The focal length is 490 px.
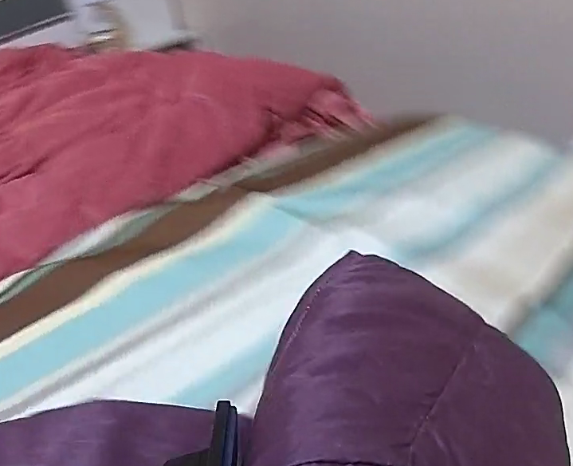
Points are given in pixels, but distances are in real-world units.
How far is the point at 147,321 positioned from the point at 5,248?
312mm

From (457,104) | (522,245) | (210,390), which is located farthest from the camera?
(457,104)

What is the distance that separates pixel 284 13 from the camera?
69.38 inches

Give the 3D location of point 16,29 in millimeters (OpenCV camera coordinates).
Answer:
(-1182, -960, 1844)

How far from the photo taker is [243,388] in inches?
9.25

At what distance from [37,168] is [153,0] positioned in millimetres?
1921

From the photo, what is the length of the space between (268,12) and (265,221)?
1.70m

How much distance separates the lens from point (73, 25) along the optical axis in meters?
2.01

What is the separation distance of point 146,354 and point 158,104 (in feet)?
1.96

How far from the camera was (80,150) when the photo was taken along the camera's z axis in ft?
2.20

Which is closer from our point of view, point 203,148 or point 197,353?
point 197,353

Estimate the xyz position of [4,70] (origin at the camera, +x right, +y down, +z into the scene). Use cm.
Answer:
(-101.4, -63.2, 153.1)

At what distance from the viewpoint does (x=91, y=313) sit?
0.30 m

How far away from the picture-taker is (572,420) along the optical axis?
19.0 cm

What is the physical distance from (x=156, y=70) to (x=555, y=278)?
2.846 feet

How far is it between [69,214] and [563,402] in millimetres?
527

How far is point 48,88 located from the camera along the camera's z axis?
91.7 centimetres

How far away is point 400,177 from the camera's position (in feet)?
1.36

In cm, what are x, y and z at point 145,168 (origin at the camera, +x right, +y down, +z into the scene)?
(-17.5, -8.3, 59.9)

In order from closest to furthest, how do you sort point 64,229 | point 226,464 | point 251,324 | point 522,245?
point 226,464
point 251,324
point 522,245
point 64,229

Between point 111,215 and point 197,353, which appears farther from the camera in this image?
point 111,215

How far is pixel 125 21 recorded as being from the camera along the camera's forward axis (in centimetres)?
215.7

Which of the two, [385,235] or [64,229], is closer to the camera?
[385,235]
